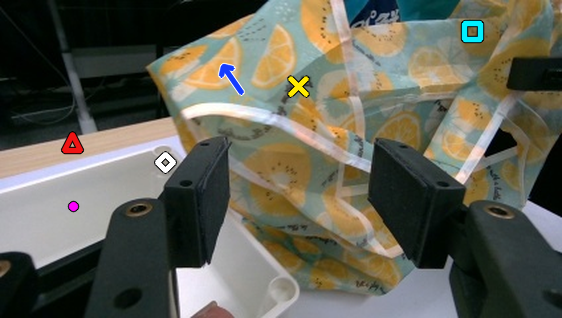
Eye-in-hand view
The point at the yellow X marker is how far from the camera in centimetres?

16.8 cm

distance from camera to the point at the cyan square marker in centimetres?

22.4 cm

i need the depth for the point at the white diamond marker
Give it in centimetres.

27.1 cm

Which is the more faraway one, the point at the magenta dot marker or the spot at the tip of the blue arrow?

the point at the magenta dot marker

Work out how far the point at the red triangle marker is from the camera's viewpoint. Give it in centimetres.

41.6 cm

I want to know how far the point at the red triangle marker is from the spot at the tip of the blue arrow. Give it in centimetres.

36.4 cm

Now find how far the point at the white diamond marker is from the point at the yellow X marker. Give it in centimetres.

16.4 cm

